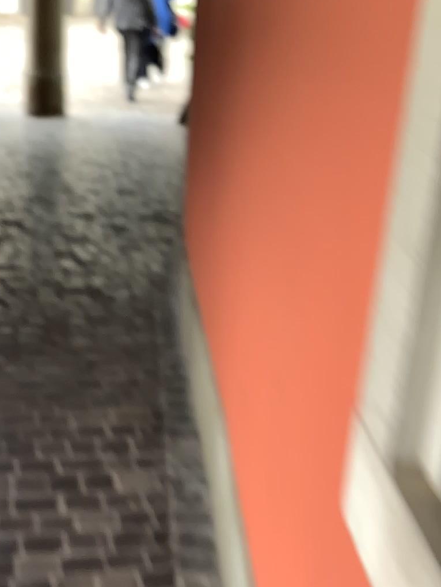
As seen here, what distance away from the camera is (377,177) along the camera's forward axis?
0.99 metres

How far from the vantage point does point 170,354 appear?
11.3 feet

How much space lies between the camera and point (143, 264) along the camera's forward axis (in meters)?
4.49

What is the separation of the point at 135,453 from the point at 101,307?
1226 millimetres

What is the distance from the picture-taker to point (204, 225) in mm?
2860

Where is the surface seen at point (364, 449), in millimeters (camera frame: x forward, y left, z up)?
(977, -148, -162)

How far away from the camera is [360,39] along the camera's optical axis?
1.16 m

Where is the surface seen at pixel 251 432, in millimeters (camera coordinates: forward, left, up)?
(1929, -64, -286)

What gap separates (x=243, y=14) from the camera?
100 inches

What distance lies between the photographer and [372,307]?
1.00 meters

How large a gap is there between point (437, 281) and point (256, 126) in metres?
1.53

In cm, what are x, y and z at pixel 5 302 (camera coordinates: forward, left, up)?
(378, 88, -4)

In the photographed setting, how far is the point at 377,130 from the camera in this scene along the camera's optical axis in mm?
1035

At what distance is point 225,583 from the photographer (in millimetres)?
2118
